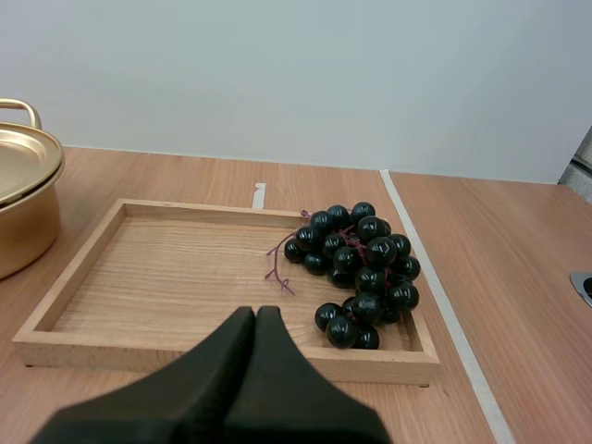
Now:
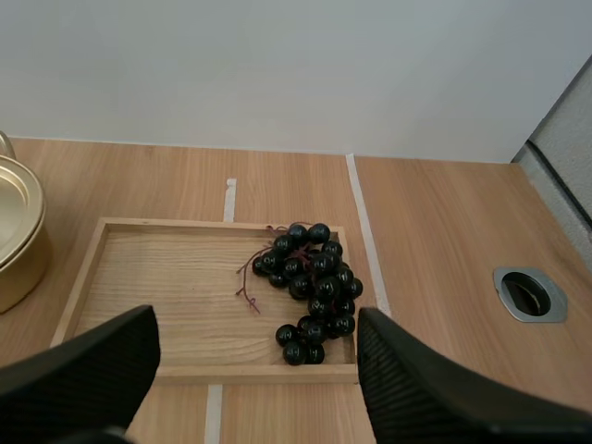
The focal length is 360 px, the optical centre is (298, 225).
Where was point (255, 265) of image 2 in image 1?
[288, 247]
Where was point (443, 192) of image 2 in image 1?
[490, 204]
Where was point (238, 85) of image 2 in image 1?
[272, 88]
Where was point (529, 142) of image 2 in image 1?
[574, 162]
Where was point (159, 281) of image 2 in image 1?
[175, 262]
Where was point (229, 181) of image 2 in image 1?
[258, 185]
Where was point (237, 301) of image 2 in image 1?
[266, 285]
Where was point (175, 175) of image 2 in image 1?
[201, 178]
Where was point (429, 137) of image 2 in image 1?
[468, 151]
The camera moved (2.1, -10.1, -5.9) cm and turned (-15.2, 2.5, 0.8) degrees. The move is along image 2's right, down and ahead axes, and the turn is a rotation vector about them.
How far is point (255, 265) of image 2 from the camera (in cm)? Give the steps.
Match in image 1: (288, 247)
Lens distortion: small
Corrected for the turn = (288, 247) rotated by (15.2, -2.5, -0.8) degrees = (271, 151)
Disparity in y = 151 - 265 = -114 px
Pixels from centre = 151 - 225 = -74 px
Depth = (focal length * move down - pixels from centre * move ahead) / disparity = (360 * (-10.1) - (-74) * (-5.9)) / (-114) = (-3636 - 436.6) / (-114) = -4072.6 / (-114) = 35.7 cm
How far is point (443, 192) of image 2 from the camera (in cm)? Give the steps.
Match in image 1: (490, 204)
Lens distortion: small
Corrected for the turn = (490, 204) rotated by (15.2, -2.5, -0.8) degrees = (479, 103)
Disparity in y = 103 - 192 = -89 px
Pixels from centre = 103 - 225 = -122 px
Depth = (focal length * move down - pixels from centre * move ahead) / disparity = (360 * (-10.1) - (-122) * (-5.9)) / (-89) = (-3636 - 719.8) / (-89) = -4355.8 / (-89) = 48.9 cm
